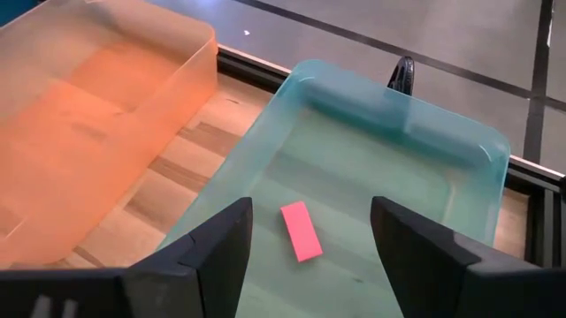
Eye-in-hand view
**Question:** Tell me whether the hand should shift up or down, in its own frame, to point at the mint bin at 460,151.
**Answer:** down

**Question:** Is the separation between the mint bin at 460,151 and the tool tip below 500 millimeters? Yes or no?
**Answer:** yes

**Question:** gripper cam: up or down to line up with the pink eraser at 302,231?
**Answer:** down

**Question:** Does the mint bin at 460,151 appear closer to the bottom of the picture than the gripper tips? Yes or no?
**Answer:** no

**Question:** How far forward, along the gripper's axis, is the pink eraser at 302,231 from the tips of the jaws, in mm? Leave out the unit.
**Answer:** 109

